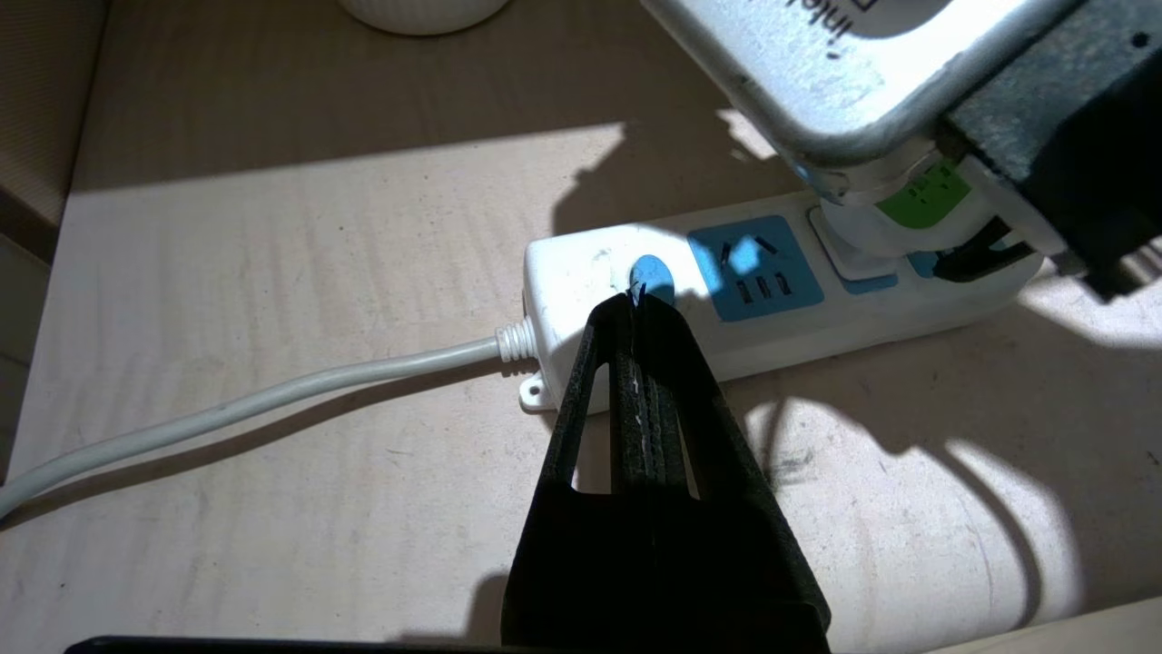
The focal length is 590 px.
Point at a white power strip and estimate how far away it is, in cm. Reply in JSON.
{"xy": [776, 314], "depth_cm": 16.5}
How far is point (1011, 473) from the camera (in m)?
0.195
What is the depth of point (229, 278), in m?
0.217
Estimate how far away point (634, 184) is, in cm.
24.3
